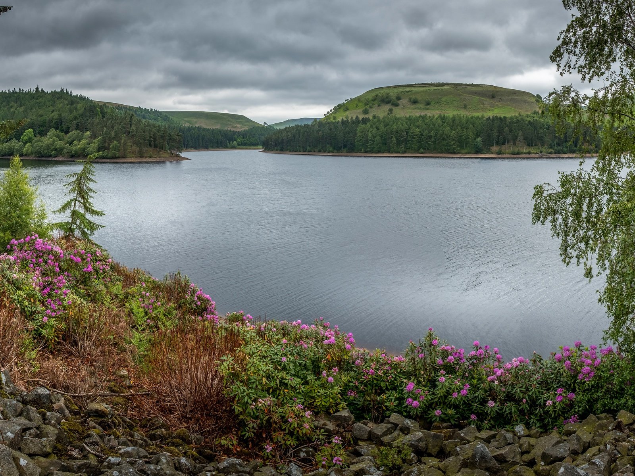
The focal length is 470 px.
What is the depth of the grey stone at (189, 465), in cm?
609.0
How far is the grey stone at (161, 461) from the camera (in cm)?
584.0
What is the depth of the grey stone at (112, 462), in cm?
538.3
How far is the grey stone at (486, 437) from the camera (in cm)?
787.9
